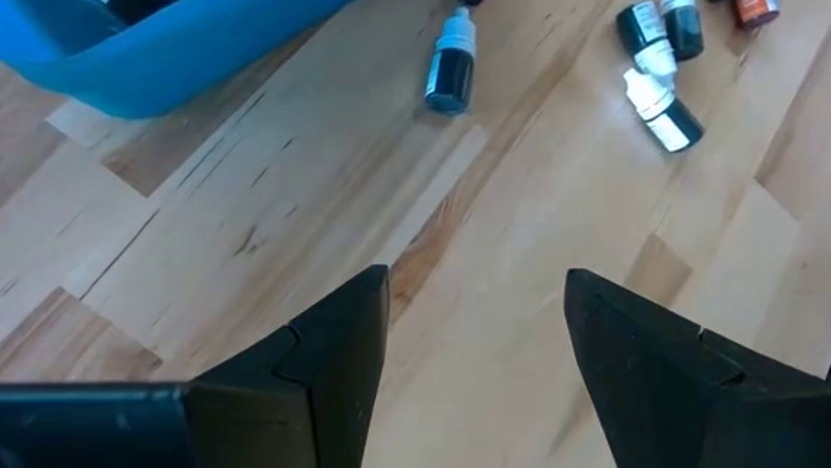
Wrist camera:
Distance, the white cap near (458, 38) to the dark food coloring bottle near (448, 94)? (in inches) 1.1
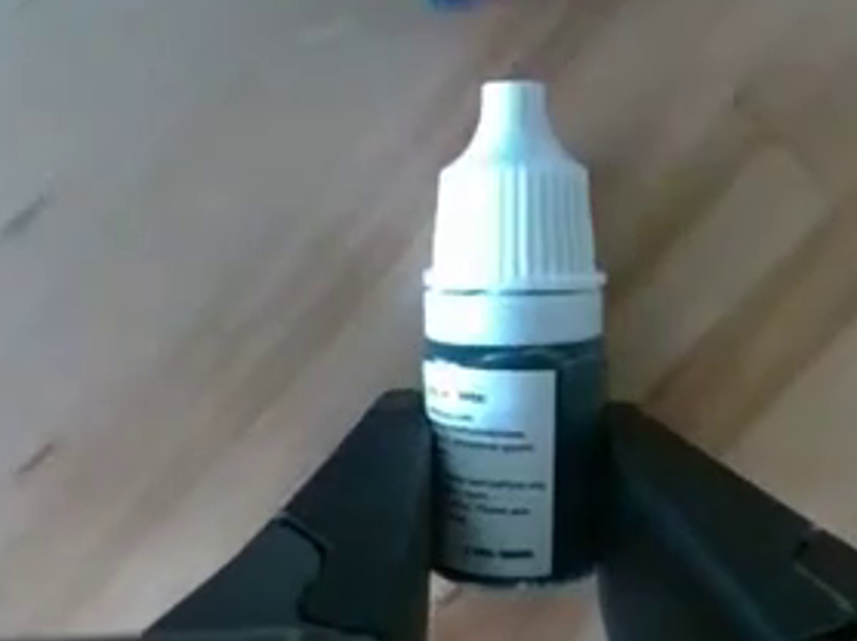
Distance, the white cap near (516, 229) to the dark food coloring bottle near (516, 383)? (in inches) 0.6
